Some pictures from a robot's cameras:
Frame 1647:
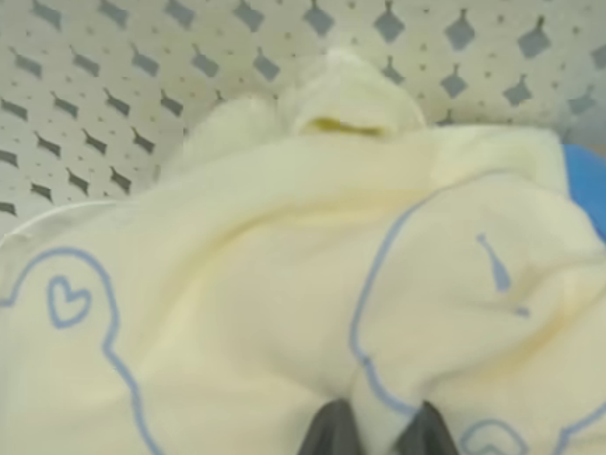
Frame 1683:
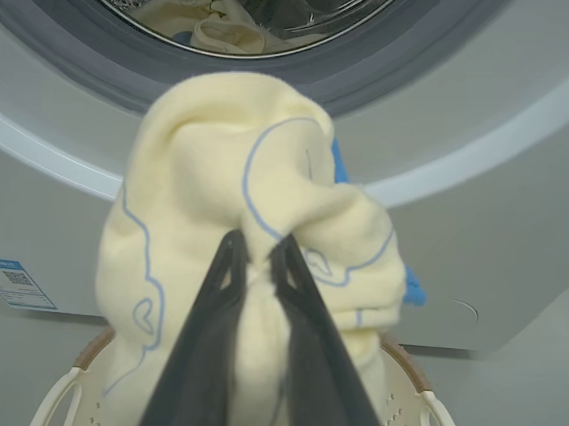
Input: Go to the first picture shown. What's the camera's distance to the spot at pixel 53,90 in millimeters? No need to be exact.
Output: 158 mm
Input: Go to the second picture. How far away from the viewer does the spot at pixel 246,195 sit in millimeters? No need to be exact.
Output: 101 mm
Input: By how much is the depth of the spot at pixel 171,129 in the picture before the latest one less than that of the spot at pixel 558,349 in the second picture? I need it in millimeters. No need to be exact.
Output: 337 mm
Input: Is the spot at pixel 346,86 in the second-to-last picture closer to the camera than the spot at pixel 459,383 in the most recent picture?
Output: Yep
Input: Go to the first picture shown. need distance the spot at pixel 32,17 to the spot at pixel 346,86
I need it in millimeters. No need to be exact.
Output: 59 mm
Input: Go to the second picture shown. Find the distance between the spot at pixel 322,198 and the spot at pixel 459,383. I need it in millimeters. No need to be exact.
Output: 457 mm
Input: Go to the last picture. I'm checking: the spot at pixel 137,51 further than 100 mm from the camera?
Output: Yep
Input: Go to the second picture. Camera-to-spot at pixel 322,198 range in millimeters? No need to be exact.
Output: 104 mm
